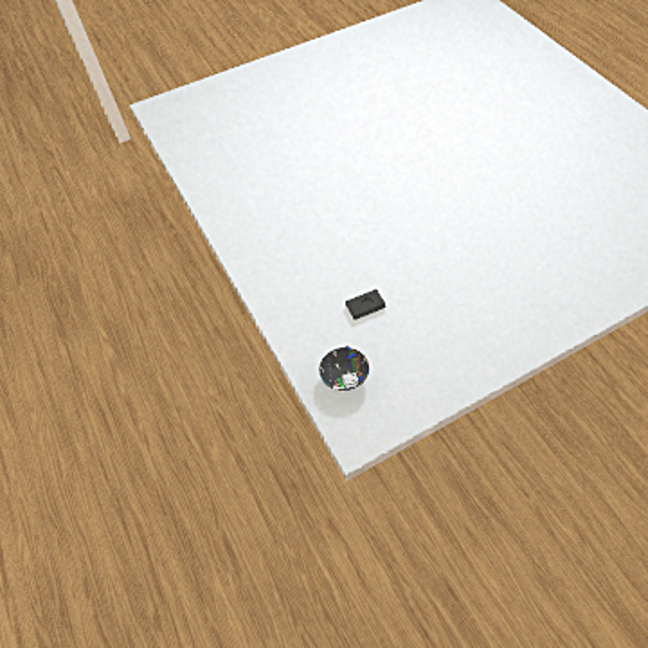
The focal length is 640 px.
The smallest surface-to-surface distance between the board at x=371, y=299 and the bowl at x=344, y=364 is 3.2 inches.
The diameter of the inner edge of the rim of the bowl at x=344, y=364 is 3.6 inches.
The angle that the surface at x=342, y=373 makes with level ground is 1 deg.
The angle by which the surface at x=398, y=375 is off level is 0 deg.
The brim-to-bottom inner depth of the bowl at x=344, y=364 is 0.9 inches.
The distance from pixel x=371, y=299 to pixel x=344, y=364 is 6.1 inches.
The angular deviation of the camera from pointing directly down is 35 deg.
